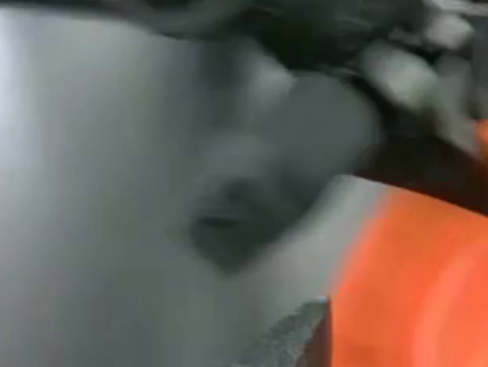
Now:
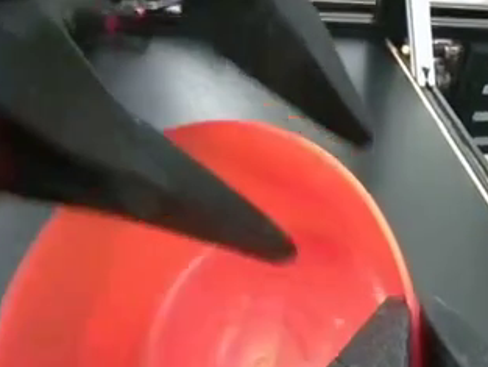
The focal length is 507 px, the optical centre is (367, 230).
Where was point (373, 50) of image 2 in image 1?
out of view
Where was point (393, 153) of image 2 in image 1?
out of view
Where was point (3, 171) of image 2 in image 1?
moved
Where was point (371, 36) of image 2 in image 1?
out of view
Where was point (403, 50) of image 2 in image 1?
out of view
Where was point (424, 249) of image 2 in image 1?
out of view
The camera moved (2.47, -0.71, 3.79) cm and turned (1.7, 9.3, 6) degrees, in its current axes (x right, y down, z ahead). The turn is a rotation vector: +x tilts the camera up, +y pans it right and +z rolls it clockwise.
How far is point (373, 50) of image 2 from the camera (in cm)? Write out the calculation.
Match in image 1: out of view, so can't triangulate
Estimated depth ~ 59.3 cm
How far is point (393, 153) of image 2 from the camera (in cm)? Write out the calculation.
Match in image 1: out of view, so can't triangulate
Estimated depth ~ 45.6 cm
